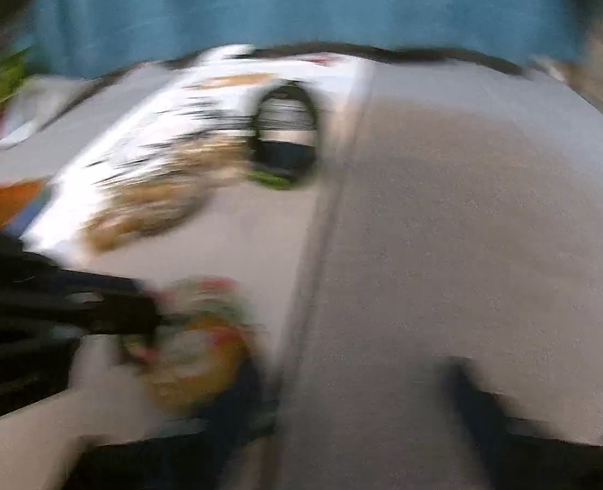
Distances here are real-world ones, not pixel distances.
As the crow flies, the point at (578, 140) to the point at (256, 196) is 33 cm.
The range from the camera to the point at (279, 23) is 44 cm.
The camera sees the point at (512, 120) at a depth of 28 cm.
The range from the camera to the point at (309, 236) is 18 cm.
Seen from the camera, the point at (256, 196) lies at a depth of 21 cm.
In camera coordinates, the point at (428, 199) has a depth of 19 cm.
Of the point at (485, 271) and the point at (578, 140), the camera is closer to the point at (485, 271).
